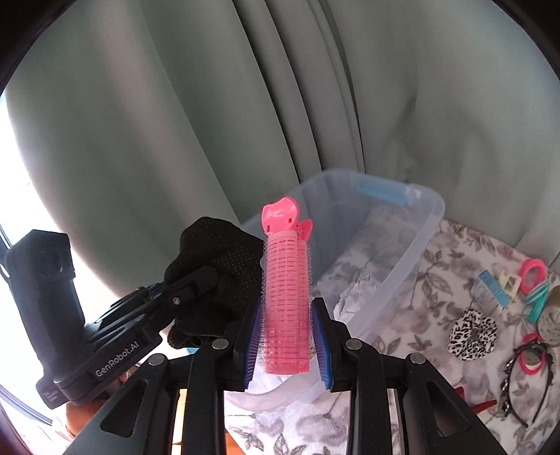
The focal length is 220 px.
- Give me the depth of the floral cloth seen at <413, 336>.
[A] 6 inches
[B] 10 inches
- B
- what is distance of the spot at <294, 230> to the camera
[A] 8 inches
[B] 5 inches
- B
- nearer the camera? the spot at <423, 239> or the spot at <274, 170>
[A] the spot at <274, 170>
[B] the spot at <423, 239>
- B
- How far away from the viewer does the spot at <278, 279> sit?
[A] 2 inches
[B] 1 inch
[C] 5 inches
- C
